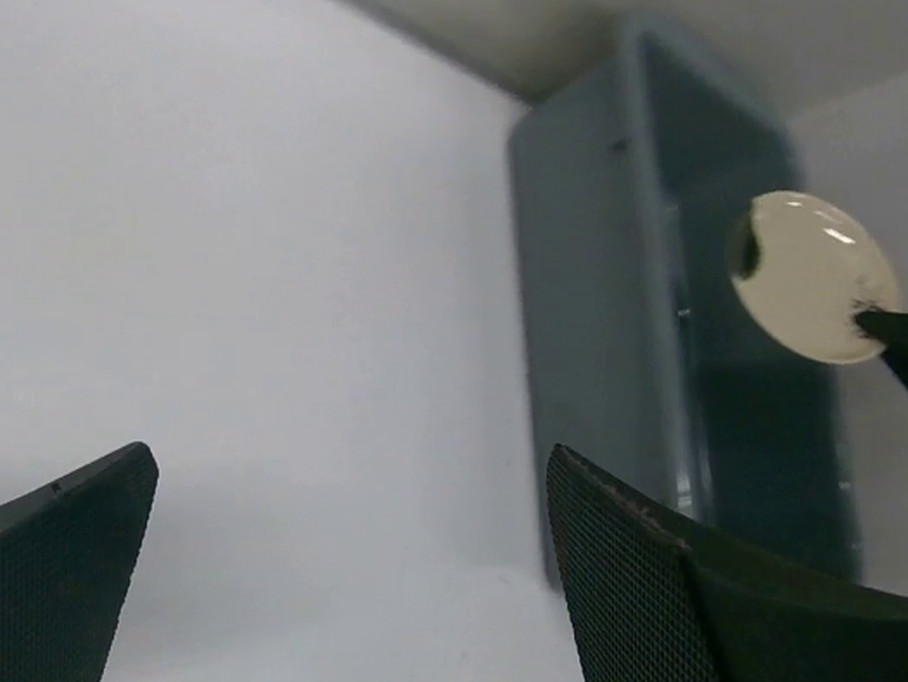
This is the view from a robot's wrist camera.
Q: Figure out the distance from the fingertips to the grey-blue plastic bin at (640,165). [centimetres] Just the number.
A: 44.1
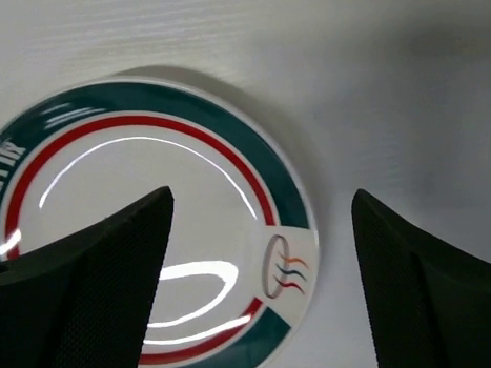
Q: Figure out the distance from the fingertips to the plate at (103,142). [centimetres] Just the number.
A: 13.2
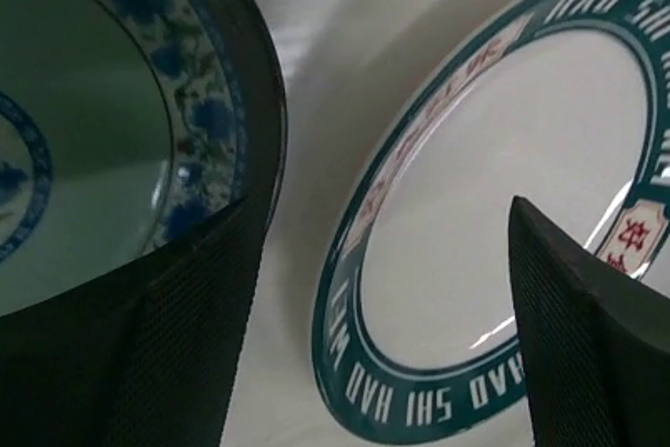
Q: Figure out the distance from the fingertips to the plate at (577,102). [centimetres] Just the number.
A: 12.4
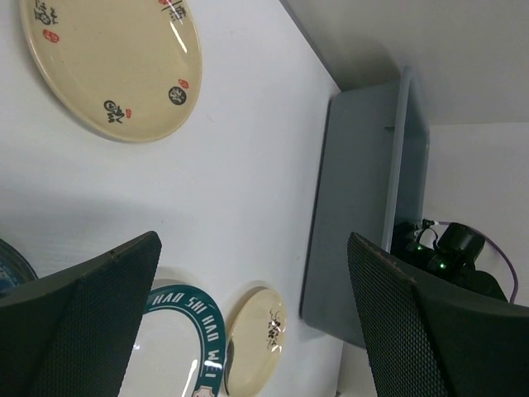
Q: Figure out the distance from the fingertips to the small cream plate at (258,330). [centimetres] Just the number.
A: 36.0
